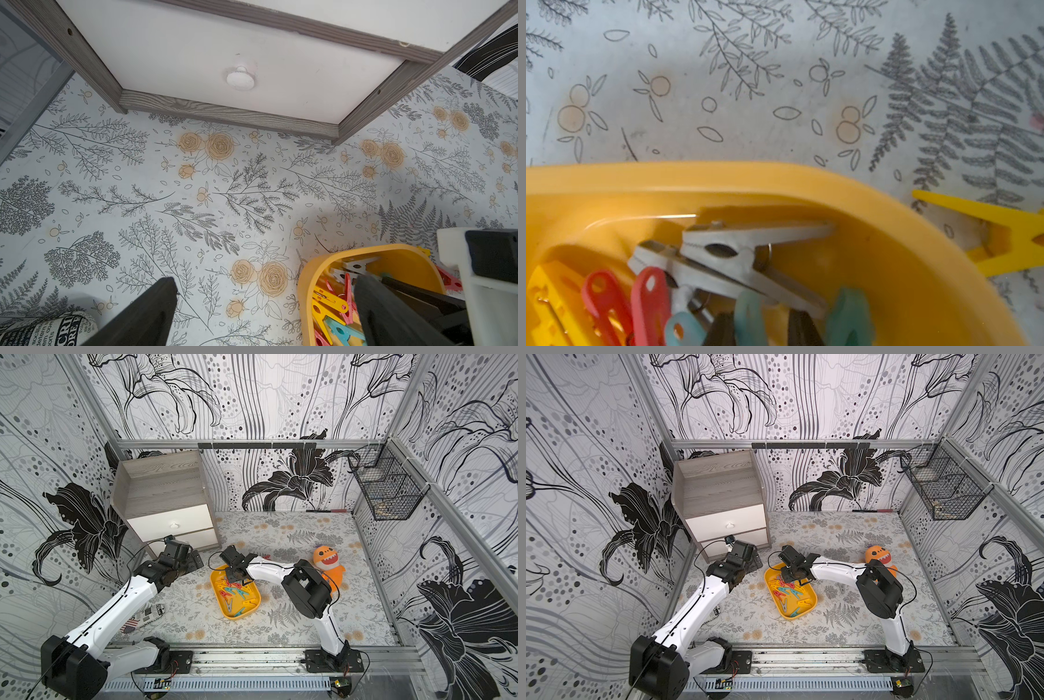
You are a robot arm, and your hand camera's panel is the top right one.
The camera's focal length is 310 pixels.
(1) How far must the jaws travel forward to reach the level of the yellow clothespin seen at [1019, 238]?
Solution: 1.7 centimetres.
(2) distance left right from fingers to the yellow clothespin seen at [1019, 238]?
(A) 8.3 centimetres left
(B) 8.3 centimetres right
Solution: B
(3) How far is the teal clothespin seen at [753, 336] from the end of the gripper fingers?
Solution: 0.4 centimetres.
(4) In the tool frame, what's the up-or-down component of the offset to the yellow clothespin seen at [1019, 238] from the tool axis?
Solution: 1.9 centimetres up.
